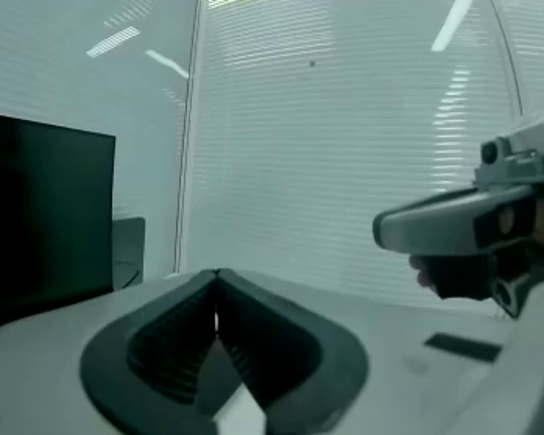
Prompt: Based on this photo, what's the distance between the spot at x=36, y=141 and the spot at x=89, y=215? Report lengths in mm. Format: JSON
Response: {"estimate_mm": 166}

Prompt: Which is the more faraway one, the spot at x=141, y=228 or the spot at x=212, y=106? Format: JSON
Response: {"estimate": "spot at x=212, y=106"}

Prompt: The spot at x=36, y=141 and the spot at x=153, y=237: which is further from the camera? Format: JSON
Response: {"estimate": "spot at x=153, y=237"}

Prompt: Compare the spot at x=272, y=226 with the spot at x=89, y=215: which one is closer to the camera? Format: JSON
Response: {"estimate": "spot at x=89, y=215"}

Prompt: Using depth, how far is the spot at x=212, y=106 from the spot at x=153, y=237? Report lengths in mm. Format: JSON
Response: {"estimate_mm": 536}

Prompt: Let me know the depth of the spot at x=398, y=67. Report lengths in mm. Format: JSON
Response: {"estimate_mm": 619}

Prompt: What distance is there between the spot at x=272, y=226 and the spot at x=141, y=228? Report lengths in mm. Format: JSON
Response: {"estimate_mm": 417}

